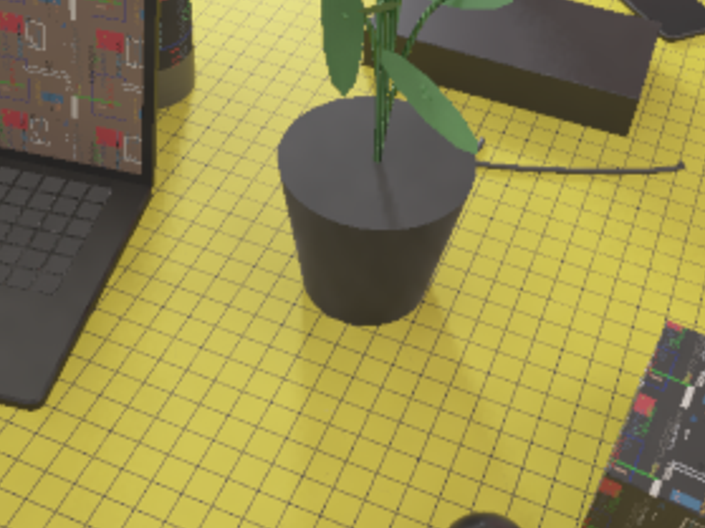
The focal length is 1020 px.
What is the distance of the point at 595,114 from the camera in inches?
34.57

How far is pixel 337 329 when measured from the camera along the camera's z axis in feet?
2.37

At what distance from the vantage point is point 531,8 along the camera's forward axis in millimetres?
934

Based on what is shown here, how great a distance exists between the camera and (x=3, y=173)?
2.594 feet

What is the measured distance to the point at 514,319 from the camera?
73.9 centimetres

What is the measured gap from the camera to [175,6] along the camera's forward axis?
0.81m
